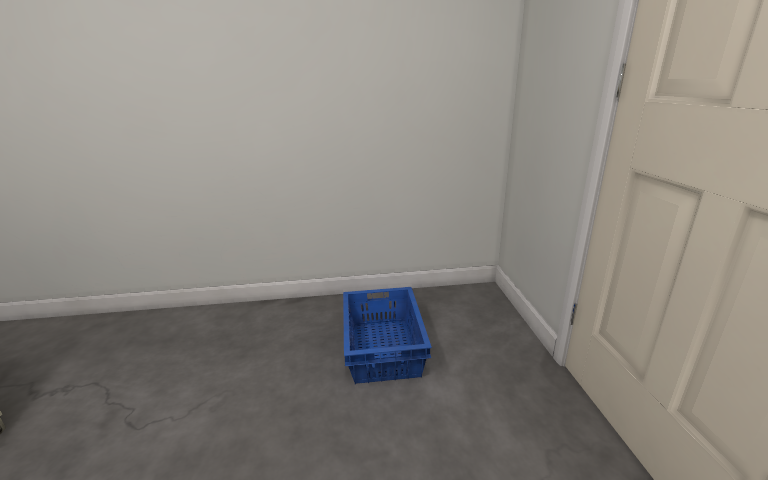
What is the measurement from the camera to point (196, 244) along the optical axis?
1.882 metres

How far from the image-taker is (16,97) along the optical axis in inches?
61.28

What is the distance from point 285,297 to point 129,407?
82.6 cm

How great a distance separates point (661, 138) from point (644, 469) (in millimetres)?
945

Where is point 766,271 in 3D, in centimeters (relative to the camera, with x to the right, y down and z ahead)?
(75.4, 6.2, 74.4)

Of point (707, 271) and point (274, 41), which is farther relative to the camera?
point (274, 41)

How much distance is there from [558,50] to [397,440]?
1482mm

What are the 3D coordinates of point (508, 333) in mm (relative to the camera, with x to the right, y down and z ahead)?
(563, 423, 1705)

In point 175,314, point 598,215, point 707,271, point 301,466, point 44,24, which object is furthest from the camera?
point 175,314

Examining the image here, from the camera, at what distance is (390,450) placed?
3.897ft

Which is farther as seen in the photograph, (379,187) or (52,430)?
(379,187)

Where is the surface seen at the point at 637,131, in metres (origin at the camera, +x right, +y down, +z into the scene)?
(0.700, -0.300, 1.042)

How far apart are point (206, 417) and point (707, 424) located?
57.82 inches

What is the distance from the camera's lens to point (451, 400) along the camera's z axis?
136.3 cm

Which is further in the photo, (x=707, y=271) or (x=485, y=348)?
(x=485, y=348)

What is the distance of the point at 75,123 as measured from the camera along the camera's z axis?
5.303ft

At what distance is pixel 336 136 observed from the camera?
1.749 meters

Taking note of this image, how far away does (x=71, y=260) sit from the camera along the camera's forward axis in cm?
184.8

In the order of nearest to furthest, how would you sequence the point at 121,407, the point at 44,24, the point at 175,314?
the point at 121,407, the point at 44,24, the point at 175,314

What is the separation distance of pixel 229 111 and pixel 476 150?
45.43 inches

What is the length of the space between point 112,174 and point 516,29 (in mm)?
1918

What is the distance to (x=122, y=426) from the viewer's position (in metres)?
1.302

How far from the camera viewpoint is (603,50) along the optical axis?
1152mm
